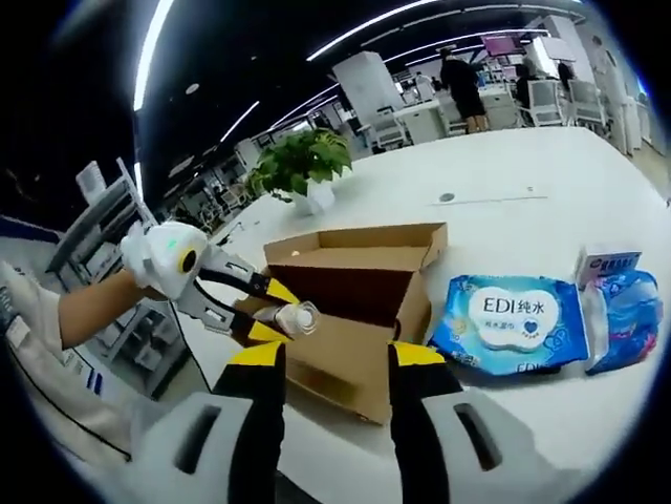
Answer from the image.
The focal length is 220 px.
How far off is the blue wipes pack at (514,320) from whoever took this picture, in cm? Digits only.
Answer:
16.0
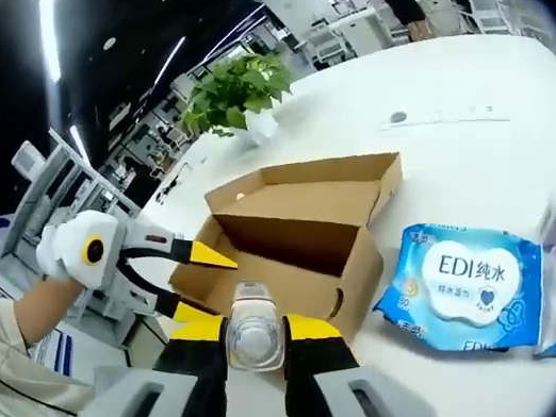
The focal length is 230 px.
How far off is the potted plant at (233,89) from whoever took this picture, in cm? Digits only.
Answer:
56.9
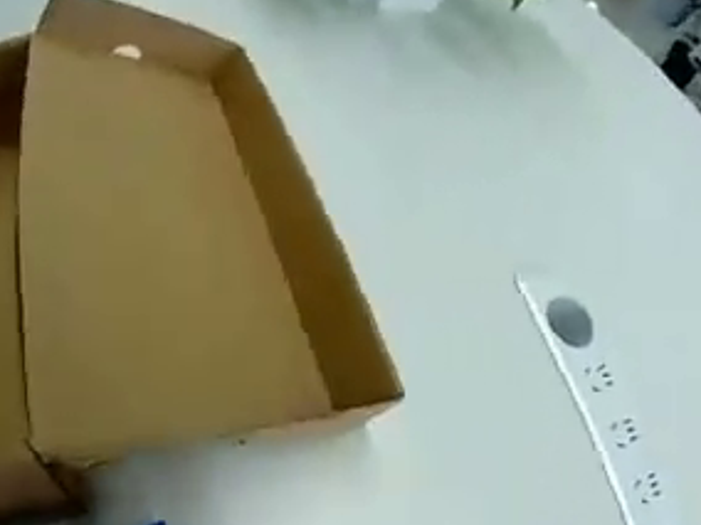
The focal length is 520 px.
How far off is the socket strip at (620,447) from whoever took this picture, in cm? Digits only.
Answer:
29.4
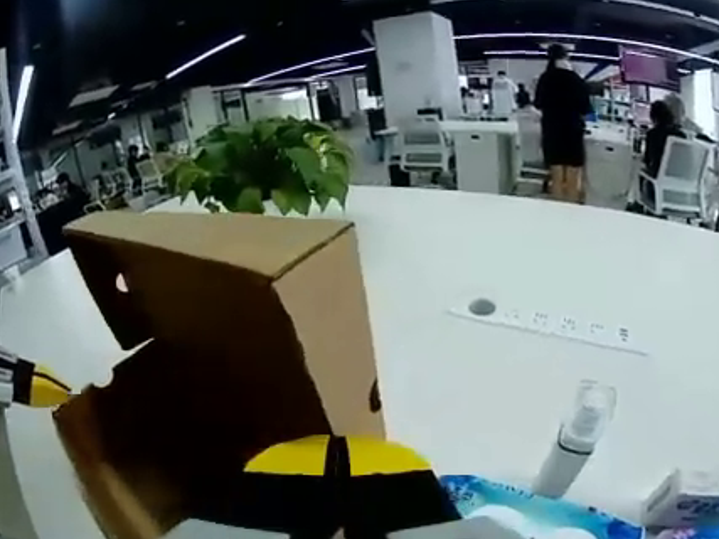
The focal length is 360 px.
How far off is the socket strip at (539,324) from whoever took this picture, in cm? Digits only.
Answer:
42.7
